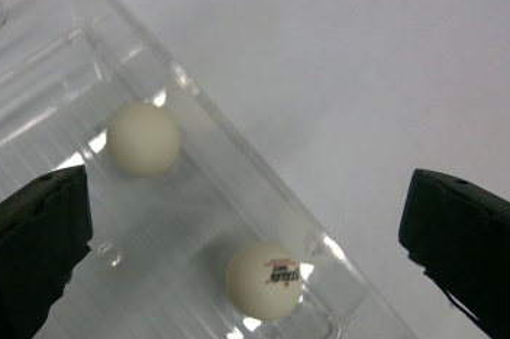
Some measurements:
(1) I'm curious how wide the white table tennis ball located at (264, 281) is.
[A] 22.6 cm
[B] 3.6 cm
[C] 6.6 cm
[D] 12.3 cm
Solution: B
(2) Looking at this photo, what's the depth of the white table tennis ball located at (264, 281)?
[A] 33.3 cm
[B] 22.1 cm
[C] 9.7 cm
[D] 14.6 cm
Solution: D
